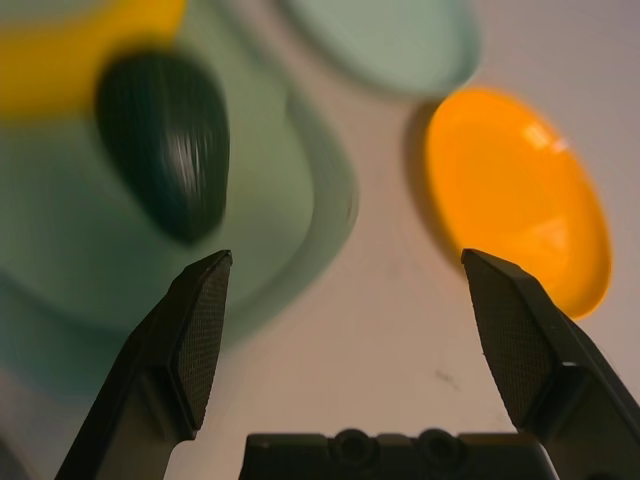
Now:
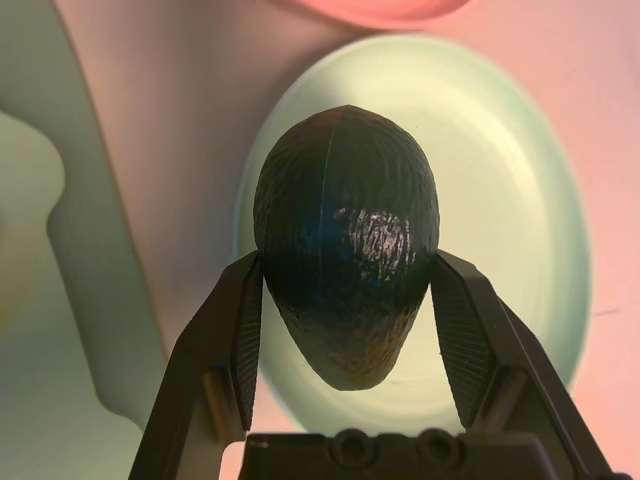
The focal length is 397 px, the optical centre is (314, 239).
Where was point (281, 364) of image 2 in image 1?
[343, 71]
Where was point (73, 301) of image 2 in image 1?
[234, 38]
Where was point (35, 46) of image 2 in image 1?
out of view
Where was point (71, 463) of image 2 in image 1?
[264, 108]
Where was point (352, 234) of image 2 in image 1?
out of view
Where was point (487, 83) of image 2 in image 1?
out of view
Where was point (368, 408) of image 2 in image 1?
[398, 89]
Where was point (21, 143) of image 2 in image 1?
out of view
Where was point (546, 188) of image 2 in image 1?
out of view
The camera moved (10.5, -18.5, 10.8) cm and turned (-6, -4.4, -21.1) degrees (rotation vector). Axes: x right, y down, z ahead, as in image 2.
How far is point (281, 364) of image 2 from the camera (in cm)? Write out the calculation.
Same point in image 1: (343, 71)
Lens distortion: small
Corrected for the turn = (343, 71) rotated by (6, 4.4, 21.1) degrees = (446, 47)
Parallax in y = 47 − 364 = -317 px
Pixels from centre = 47 − 239 = -192 px
Depth = (focal length × move down − pixels from centre × move ahead) / parallax = (397 × (-18.5) − (-192) × 10.8) / (-317) = (-7344.5 − (-2073.6)) / (-317) = -5270.9 / (-317) = 16.6 cm
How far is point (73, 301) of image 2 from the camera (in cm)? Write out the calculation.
Same point in image 1: (234, 38)
Lens distortion: small
Corrected for the turn = (234, 38) rotated by (6, 4.4, 21.1) degrees = (350, -26)
Parallax in y = -26 − 301 = -327 px
Pixels from centre = -26 − 239 = -265 px
Depth = (focal length × move down − pixels from centre × move ahead) / parallax = (397 × (-18.5) − (-265) × 10.8) / (-327) = (-7344.5 − (-2862)) / (-327) = -4482.5 / (-327) = 13.7 cm
